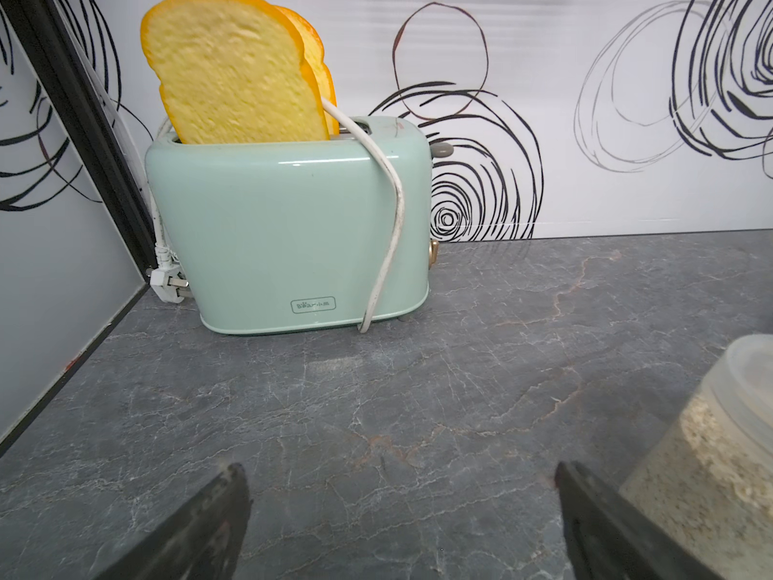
Forward gap along the approach axis between gripper tips and the frosted cup at pixel x=751, y=482 in millimetres?
=> 17mm
left or right of the jaws: the frosted cup at pixel x=751, y=482
a: right b: left
=> a
In the wrist-mounted camera's picture, how far above or below the tool's aim does the frosted cup at pixel x=751, y=482 appear?
a: up 28mm b: down 28mm
=> b
